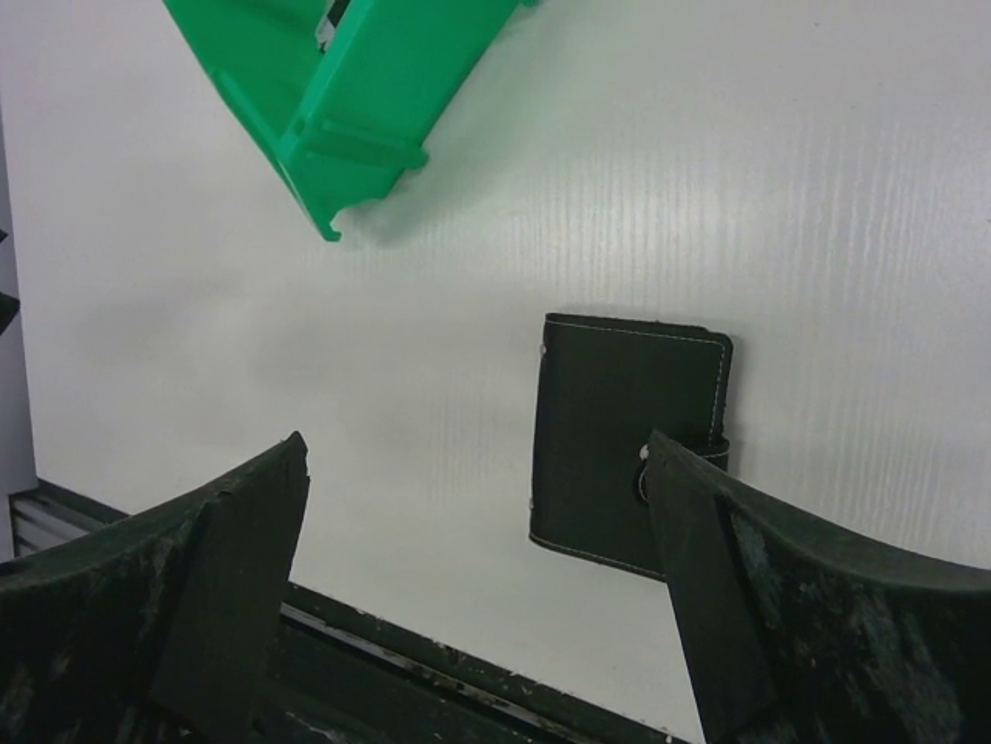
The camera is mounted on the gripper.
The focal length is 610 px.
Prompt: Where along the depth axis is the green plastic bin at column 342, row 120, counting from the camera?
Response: About 0.247 meters from the camera.

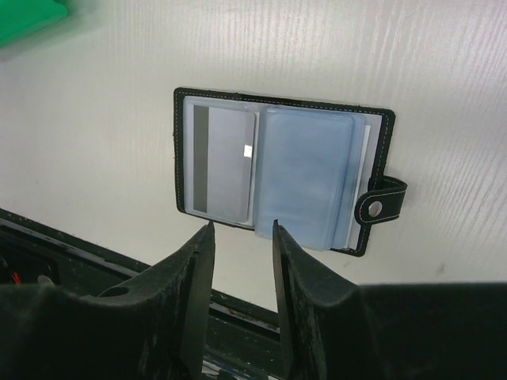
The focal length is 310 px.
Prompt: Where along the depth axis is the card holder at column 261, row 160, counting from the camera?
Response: About 0.222 meters from the camera.

